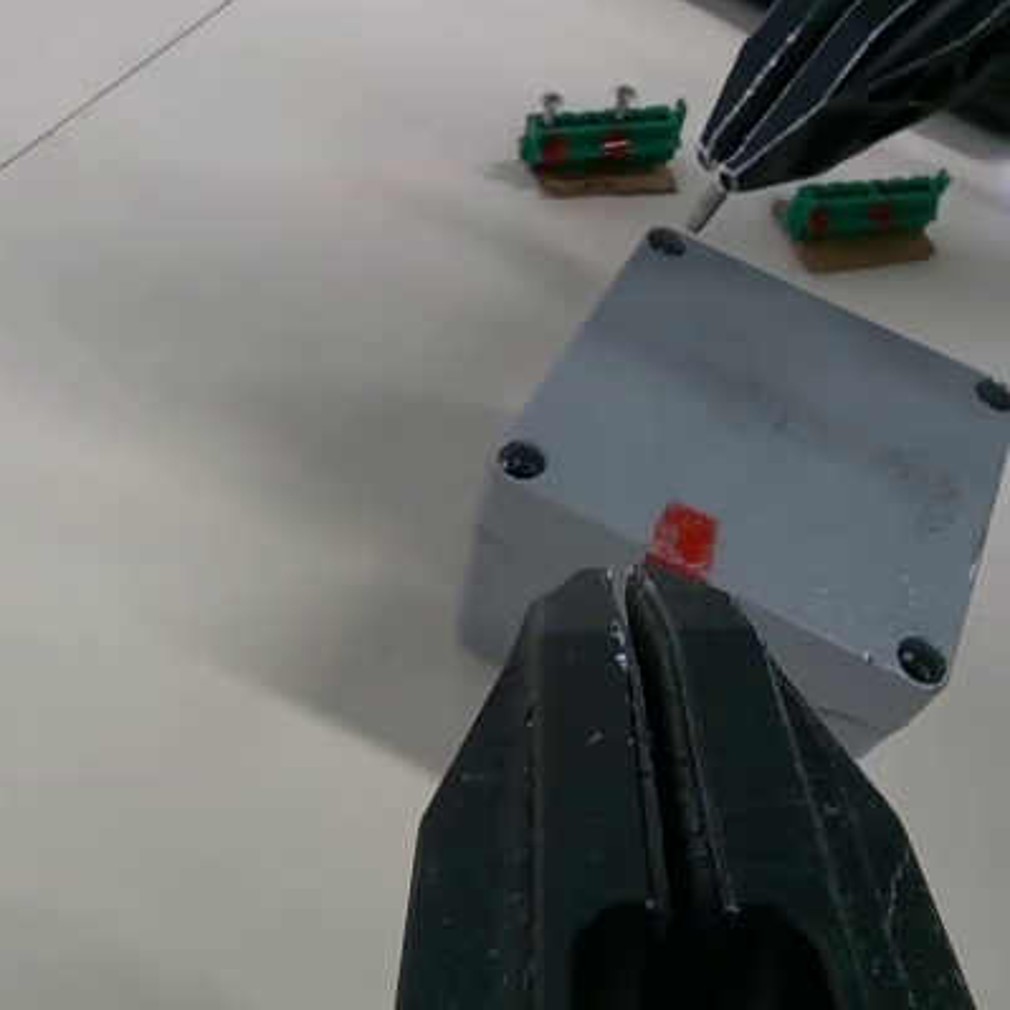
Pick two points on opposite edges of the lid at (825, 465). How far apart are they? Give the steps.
Physical span: about 7.7 cm
Edges: (561, 360), (986, 530)
Span in pixels = sqrt((986 - 561)^2 + (530 - 360)^2) = 458 px
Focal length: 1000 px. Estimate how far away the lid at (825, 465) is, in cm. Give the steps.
Distance from the camera = focal length * physical span / span in pixels = 1000 * 7.7 / 458 = 16.8 cm
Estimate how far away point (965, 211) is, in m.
0.314
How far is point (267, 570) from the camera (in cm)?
19.4
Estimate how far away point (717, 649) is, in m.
0.074
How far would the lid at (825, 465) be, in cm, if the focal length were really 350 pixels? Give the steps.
Distance from the camera = focal length * physical span / span in pixels = 350 * 7.7 / 458 = 5.9 cm
